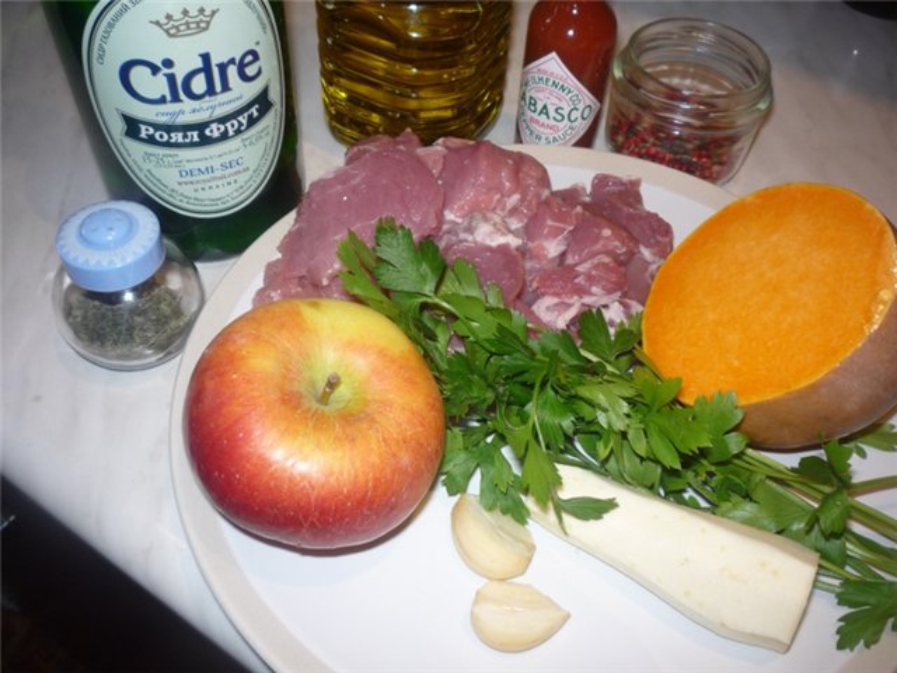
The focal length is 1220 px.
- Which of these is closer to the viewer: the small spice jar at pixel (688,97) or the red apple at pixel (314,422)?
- The red apple.
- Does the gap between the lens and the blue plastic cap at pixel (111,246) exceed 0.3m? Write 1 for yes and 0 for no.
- 1
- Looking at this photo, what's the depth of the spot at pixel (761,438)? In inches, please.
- Approximately 17in.
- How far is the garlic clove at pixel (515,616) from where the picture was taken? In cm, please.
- Approximately 41cm.
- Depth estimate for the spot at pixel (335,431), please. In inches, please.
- Approximately 15in.
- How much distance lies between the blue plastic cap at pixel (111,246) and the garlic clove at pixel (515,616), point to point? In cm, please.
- Approximately 19cm.
